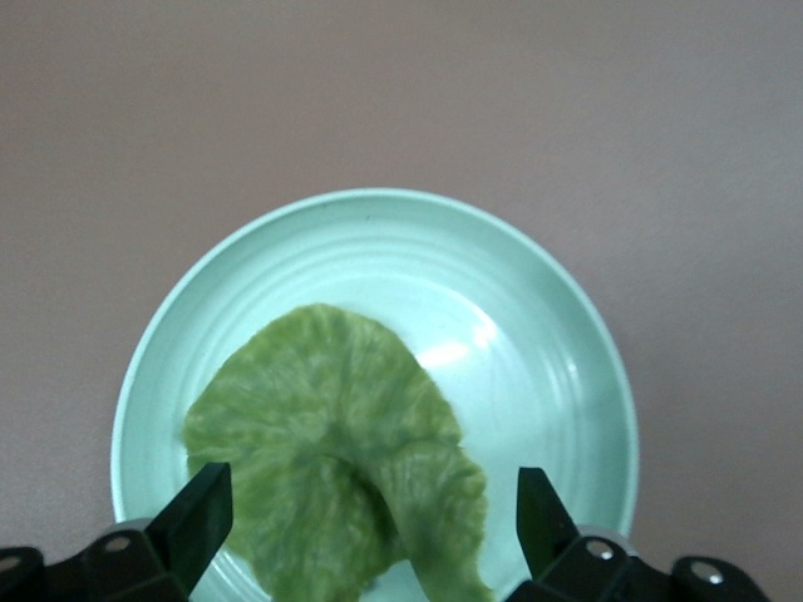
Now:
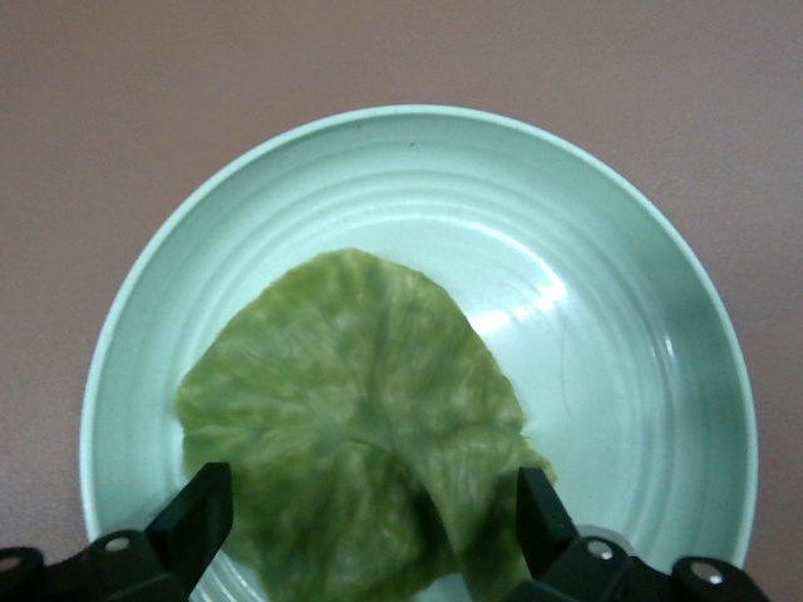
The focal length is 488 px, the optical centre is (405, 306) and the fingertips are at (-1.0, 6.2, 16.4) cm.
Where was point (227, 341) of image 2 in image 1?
[223, 378]
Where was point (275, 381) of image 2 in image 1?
[261, 410]
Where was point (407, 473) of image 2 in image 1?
[367, 479]
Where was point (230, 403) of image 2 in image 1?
[226, 428]
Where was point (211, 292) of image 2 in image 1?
[209, 339]
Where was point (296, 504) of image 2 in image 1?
[280, 507]
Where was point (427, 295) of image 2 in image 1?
[381, 338]
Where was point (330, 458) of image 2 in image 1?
[306, 469]
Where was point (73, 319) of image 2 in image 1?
[96, 363]
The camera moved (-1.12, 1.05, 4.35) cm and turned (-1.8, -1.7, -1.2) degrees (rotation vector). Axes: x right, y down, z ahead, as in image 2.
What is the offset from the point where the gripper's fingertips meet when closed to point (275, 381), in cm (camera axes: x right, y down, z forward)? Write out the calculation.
In image 1: (261, 410)
Lens distortion: small
Corrected for the turn = (261, 410) rotated by (1.8, 1.7, 1.2) degrees = (275, 390)
Shift in y = 390 - 381 = 9 px, too small to triangulate
Depth ~ 15.5 cm
Right of the camera = (x - centre x) * depth / focal length = (275 - 405) * 15.5 / 488 = -4.1 cm
Down from the camera = (y - centre y) * depth / focal length = (381 - 306) * 15.5 / 488 = 2.4 cm
Offset = (right, down, depth) - fingertips = (-4.1, 2.4, 15.5) - (-1.0, 6.2, 16.4) = (-3.1, -3.8, -0.9) cm
Between the fingers? no
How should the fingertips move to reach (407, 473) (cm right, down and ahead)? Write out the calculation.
In image 1: (367, 479)
Lens distortion: small
Corrected for the turn = (367, 479) rotated by (1.8, 1.7, 1.2) degrees = (378, 461)
Shift in x = 378 - 407 = -29 px
Pixels from centre = 378 - 405 = -27 px
Depth = (focal length * move right - pixels from centre * move ahead) / shift = (488 * (-1.12) - (-27) * 4.35) / (-29) = (-546.56 - (-117.45)) / (-29) = -429.11 / (-29) = 14.8 cm
Right of the camera = (x - centre x) * depth / focal length = (407 - 405) * 14.8 / 488 = 0.1 cm
Down from the camera = (y - centre y) * depth / focal length = (473 - 306) * 14.8 / 488 = 5.1 cm
Offset = (right, down, depth) - fingertips = (0.1, 5.1, 14.8) - (-1.0, 6.2, 16.4) = (1.1, -1.1, -1.6) cm
Between the fingers? maybe
